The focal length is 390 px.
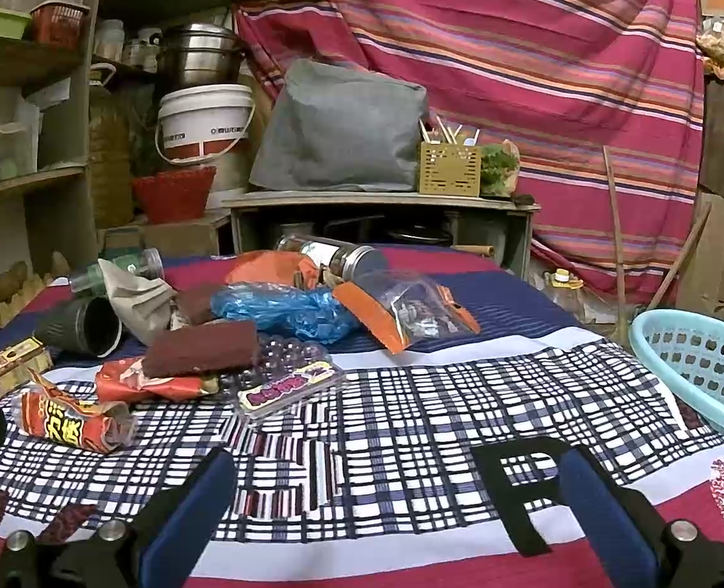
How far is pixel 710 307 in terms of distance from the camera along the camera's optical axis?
1249mm

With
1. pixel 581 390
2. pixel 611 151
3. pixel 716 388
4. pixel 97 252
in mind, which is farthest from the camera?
pixel 611 151

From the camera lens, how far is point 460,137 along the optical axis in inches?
37.18

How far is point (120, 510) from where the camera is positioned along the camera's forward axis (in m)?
0.151

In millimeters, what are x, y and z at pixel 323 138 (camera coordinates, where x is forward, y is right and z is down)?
(966, -103, -404)

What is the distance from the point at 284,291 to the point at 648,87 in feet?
5.450

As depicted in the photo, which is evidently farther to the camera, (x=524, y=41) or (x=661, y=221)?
(x=661, y=221)

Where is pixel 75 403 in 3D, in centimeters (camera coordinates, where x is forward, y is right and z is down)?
(20.6, -19.5, 6.7)

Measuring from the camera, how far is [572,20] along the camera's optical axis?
1.007 m

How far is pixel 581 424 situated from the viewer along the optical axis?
0.206 meters

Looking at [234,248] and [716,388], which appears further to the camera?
[234,248]

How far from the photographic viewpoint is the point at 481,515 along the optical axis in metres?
0.154

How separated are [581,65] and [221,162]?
4.194ft

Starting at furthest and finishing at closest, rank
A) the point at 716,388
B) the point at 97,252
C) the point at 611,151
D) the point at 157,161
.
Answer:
the point at 611,151 → the point at 157,161 → the point at 97,252 → the point at 716,388

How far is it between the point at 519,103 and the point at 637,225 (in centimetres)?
68.9

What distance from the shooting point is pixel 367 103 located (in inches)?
36.17

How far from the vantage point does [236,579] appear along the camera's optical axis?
0.123 meters

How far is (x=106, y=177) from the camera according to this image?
0.882 meters

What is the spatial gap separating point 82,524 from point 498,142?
139.6cm

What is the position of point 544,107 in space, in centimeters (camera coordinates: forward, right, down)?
(116.8, 61.8, -67.3)

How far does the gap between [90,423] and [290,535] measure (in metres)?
0.148

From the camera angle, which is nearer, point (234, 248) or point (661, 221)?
point (234, 248)

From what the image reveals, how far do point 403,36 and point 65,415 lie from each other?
132.7cm
